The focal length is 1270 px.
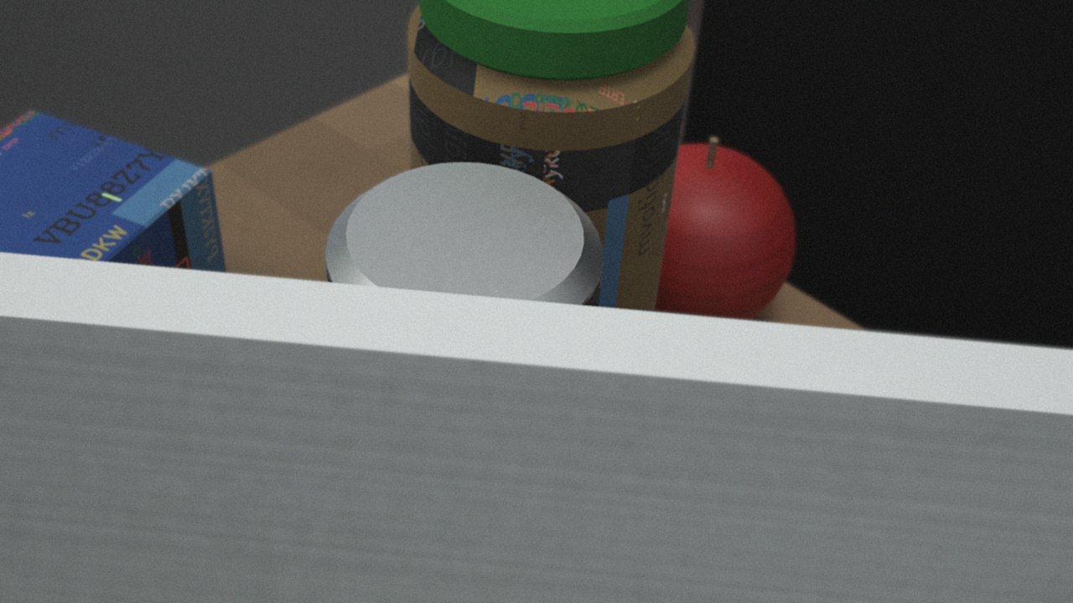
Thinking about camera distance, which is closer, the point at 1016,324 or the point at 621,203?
the point at 621,203

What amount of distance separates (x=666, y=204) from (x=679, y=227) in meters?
0.065

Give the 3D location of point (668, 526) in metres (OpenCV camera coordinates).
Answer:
(0.019, 0.033, 0.184)

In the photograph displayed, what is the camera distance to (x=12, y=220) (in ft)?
1.098

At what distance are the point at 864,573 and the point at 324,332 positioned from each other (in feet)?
0.284

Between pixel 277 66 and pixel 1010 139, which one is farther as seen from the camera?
pixel 277 66

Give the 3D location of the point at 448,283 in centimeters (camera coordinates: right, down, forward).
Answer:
(-1.6, -0.3, 23.0)

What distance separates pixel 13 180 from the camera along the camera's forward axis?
1.140 feet

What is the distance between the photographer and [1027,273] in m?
0.628

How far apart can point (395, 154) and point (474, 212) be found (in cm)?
24.8

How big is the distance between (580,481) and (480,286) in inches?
2.38

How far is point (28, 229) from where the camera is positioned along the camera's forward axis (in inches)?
13.08

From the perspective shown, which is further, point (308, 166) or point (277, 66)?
point (277, 66)

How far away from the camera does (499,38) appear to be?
271 millimetres

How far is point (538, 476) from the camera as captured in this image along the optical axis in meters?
0.179

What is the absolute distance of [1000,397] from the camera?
0.164 meters

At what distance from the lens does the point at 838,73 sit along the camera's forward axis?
0.654m

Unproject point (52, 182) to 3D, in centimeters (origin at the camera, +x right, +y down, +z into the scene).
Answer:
(-13.2, -3.3, 34.8)

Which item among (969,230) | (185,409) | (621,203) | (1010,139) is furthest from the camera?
(969,230)

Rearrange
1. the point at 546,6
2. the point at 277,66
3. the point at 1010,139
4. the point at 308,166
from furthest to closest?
the point at 277,66 → the point at 1010,139 → the point at 308,166 → the point at 546,6

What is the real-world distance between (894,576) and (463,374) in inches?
2.85

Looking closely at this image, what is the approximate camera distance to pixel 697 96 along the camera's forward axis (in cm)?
73.1

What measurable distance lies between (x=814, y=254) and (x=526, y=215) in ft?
1.652
